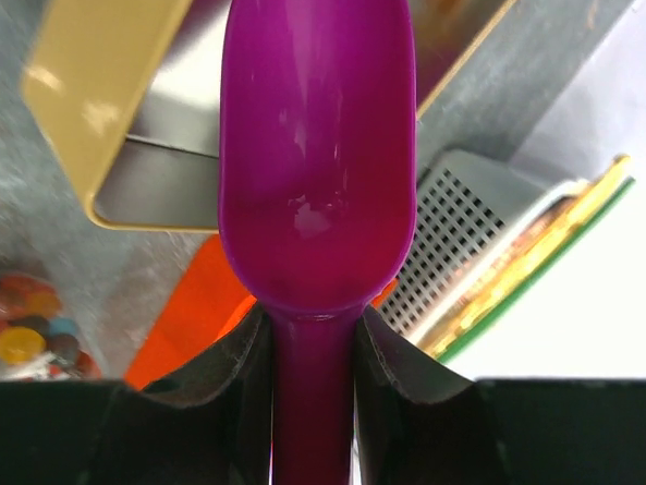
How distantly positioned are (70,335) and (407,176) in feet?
0.56

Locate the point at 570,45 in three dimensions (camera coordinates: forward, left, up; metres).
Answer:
(0.406, -0.237, 0.189)

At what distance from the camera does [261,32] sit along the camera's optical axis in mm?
105

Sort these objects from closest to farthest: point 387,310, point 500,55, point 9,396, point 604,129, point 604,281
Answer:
point 9,396, point 500,55, point 387,310, point 604,129, point 604,281

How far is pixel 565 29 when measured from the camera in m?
0.38

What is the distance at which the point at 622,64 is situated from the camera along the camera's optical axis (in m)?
0.45

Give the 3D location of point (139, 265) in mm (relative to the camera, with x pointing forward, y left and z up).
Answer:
(248, 107, -13)

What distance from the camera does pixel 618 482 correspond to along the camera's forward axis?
3.0 cm

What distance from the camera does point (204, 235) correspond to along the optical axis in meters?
0.26

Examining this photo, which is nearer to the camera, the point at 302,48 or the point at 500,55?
the point at 302,48

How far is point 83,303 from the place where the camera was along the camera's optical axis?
241 millimetres

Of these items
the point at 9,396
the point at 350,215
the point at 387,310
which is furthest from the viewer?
the point at 387,310

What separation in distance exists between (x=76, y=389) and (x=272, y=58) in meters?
0.09

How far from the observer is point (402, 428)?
0.05 metres

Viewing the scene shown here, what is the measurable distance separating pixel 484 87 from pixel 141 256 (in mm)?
300

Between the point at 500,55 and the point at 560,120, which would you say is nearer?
the point at 500,55

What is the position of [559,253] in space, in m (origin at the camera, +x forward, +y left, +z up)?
(0.412, -0.229, -0.011)

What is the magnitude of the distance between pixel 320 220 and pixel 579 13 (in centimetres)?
39.1

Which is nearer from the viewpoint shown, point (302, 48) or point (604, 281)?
point (302, 48)

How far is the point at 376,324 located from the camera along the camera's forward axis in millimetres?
112

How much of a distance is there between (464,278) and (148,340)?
249 millimetres

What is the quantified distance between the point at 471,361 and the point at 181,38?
623 mm

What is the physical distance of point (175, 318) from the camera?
286mm
